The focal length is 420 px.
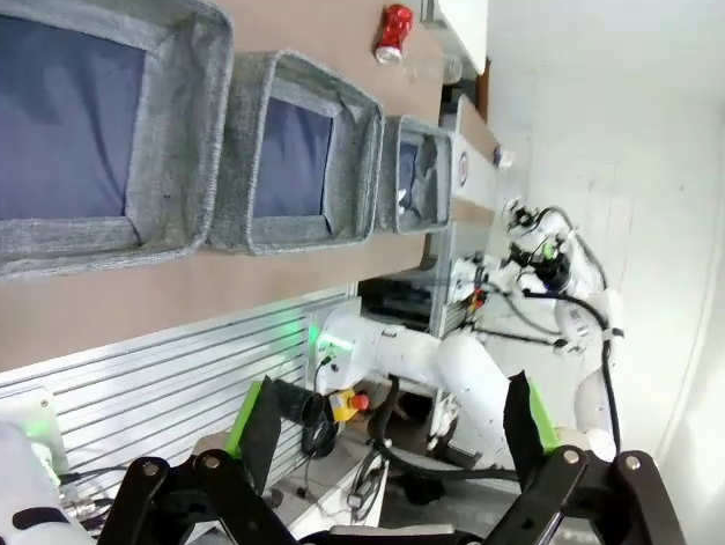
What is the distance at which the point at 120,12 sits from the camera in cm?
27.4

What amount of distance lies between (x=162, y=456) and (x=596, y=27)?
3.432m

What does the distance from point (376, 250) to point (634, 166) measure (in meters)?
2.960

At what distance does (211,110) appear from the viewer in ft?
1.081

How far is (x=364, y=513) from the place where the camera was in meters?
1.118

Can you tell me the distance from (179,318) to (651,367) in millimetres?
3595

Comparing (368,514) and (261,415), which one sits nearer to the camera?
(261,415)

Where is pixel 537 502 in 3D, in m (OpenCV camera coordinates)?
(0.038, 0.051, 0.077)

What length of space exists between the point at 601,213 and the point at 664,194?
571 millimetres

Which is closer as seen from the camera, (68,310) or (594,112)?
(68,310)

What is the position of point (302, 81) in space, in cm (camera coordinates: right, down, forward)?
(-7.9, -24.8, 50.4)

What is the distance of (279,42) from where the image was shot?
48.8 centimetres

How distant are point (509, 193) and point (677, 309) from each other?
171.7 centimetres

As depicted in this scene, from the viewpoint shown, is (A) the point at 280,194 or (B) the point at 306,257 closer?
(A) the point at 280,194

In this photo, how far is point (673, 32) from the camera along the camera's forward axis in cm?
202.0

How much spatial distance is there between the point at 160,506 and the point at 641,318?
142.04 inches

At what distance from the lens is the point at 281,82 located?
0.492 m

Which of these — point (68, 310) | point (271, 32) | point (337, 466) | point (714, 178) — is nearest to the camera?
point (68, 310)

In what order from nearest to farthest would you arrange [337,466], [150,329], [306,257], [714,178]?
1. [150,329]
2. [306,257]
3. [337,466]
4. [714,178]

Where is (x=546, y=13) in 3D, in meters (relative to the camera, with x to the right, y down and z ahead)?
(1.348, -1.921, 2.474)

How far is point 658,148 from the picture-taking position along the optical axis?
8.669ft

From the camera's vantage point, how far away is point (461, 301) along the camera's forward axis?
2195 mm

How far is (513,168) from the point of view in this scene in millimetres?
3226
